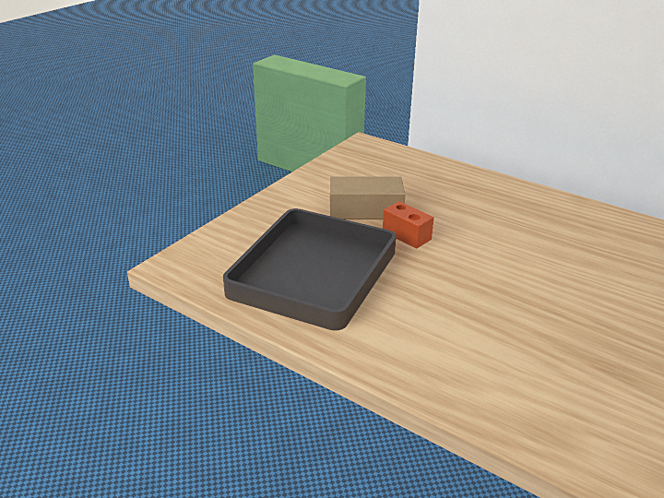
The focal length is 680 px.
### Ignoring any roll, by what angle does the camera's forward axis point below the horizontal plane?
33°

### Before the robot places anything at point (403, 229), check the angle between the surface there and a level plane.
90°

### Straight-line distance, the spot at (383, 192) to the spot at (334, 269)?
17 cm

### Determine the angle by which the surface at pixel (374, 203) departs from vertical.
0°

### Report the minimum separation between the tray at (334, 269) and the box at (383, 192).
4 cm

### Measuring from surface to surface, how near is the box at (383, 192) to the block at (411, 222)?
1 cm

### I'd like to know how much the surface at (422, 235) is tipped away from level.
90°

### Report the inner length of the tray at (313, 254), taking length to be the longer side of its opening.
19 cm

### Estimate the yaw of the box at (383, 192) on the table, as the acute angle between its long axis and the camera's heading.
89°

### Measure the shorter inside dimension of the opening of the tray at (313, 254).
16 cm

